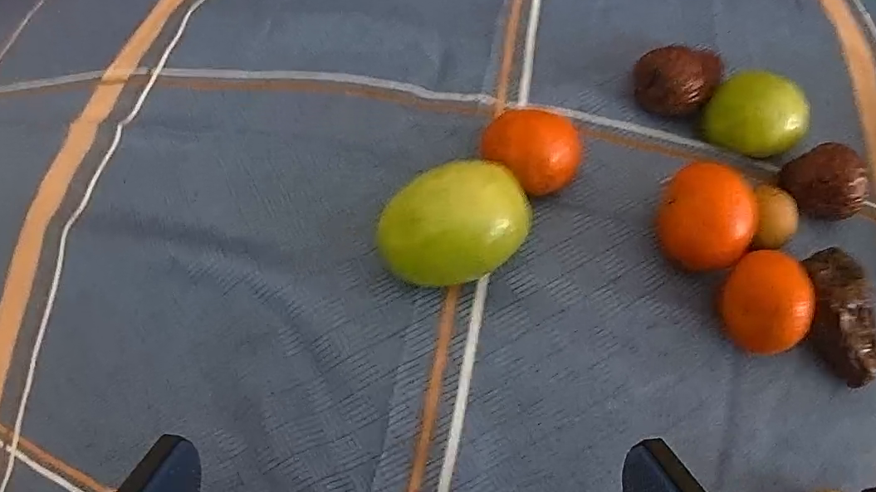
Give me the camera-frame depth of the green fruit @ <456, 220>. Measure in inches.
I'd estimate 6.0 inches.
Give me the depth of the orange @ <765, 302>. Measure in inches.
I'd estimate 5.3 inches.
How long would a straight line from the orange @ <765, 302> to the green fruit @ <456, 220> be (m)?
I get 0.105 meters.
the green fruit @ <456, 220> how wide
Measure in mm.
That'd be about 50 millimeters.
